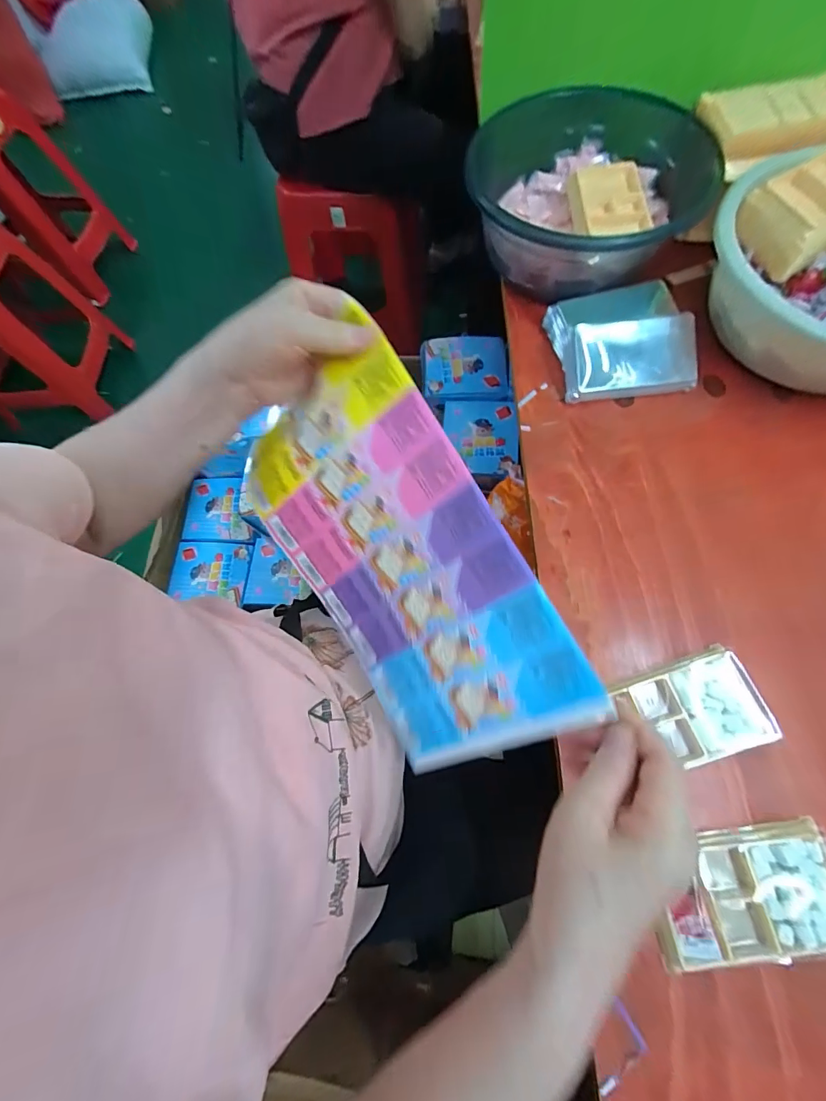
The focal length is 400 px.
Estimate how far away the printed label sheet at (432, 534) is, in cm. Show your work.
Edge pixels: (348, 301), (608, 719)
Physical size ≈ 37.9 cm
Size in pixels = √((608 - 348)² + (719 - 301)²) = 492 px
Depth = focal length · physical size / size in pixels = 400 · 37.9 / 492 = 30.8 cm
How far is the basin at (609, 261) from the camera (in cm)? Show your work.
Edge pixels: (465, 184), (723, 184)
Physical size ≈ 30.2 cm
Size in pixels = 723 - 465 = 258 px
Depth = focal length · physical size / size in pixels = 400 · 30.2 / 258 = 46.8 cm
